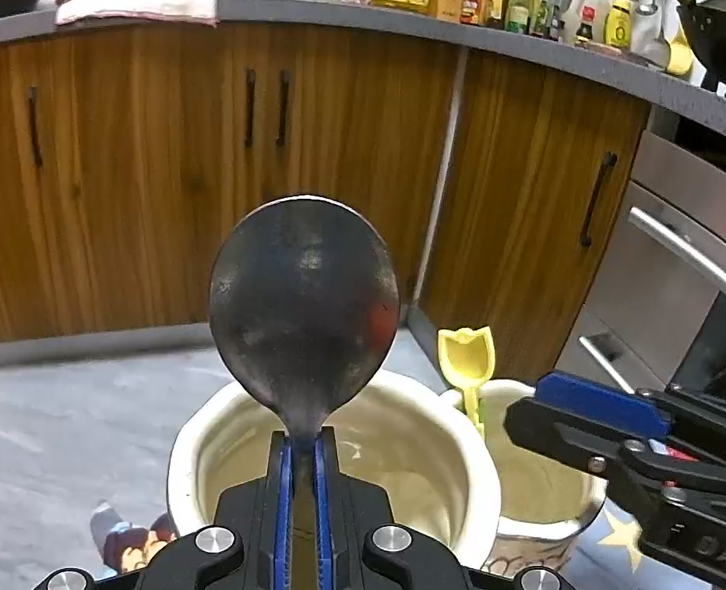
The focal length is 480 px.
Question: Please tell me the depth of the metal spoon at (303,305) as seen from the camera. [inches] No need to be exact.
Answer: about 4 inches

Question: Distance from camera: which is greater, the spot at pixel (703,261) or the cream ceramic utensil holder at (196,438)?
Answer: the spot at pixel (703,261)

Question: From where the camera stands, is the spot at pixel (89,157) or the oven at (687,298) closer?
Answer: the oven at (687,298)

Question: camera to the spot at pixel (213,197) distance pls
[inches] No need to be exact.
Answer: about 36 inches

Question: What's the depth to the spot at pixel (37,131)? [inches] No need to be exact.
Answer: about 27 inches

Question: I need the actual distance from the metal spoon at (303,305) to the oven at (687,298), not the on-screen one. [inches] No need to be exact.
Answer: about 24 inches

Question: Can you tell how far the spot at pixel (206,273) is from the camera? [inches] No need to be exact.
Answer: about 39 inches

